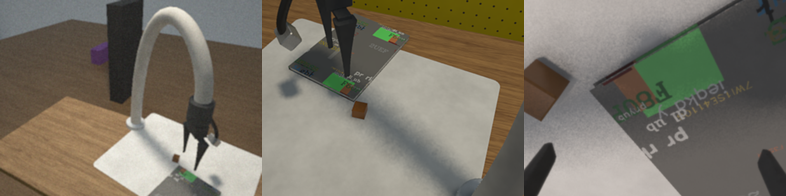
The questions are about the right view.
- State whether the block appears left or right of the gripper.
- left
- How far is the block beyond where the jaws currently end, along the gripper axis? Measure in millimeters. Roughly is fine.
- 50 mm
